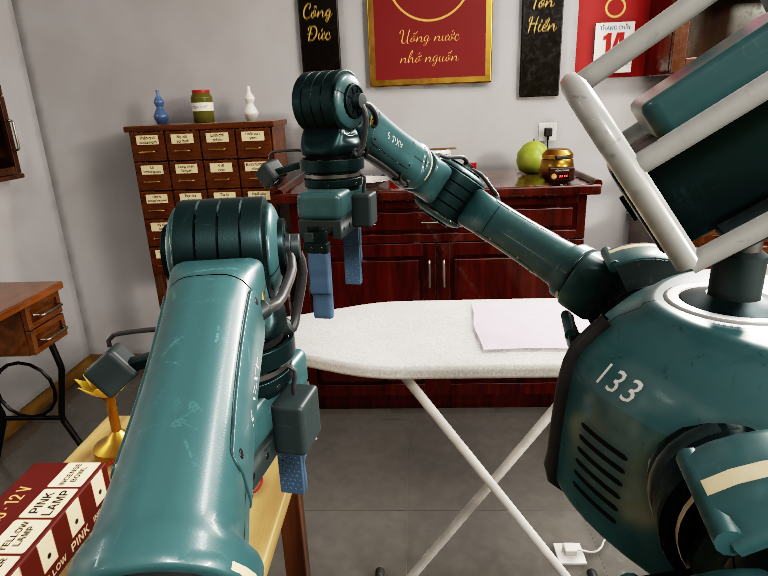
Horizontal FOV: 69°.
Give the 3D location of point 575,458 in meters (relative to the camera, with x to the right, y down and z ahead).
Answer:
(0.167, 0.149, 0.492)

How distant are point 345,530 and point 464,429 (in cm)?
75.3

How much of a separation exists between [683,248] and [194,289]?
30.6 centimetres

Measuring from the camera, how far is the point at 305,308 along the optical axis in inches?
95.97

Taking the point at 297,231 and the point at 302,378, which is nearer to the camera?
the point at 302,378

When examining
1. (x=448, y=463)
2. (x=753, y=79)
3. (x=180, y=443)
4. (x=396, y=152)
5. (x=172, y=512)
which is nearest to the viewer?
(x=172, y=512)

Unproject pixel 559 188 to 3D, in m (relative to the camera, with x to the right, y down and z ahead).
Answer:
(0.682, -0.387, 2.189)

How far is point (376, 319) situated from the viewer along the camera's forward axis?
4.270 feet

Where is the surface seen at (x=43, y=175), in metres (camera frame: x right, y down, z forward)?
(-1.690, -0.558, 2.797)

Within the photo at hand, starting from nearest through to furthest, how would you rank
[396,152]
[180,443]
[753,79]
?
1. [180,443]
2. [753,79]
3. [396,152]

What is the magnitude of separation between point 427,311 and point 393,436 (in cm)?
121.2

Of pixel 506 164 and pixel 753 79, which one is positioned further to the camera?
pixel 506 164

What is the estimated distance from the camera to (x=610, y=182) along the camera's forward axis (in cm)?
273.3

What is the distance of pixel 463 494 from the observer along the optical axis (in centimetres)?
203.4

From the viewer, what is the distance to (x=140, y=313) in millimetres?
3068

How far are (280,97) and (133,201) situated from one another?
0.932m

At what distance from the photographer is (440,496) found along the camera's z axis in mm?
2028

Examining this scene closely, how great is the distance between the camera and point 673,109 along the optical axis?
38.6cm

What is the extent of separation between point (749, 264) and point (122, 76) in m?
2.893

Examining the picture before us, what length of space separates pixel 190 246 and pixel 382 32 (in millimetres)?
2504

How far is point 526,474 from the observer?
2128mm

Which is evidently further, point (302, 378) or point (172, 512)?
point (302, 378)

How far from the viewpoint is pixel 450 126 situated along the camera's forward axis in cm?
268.5
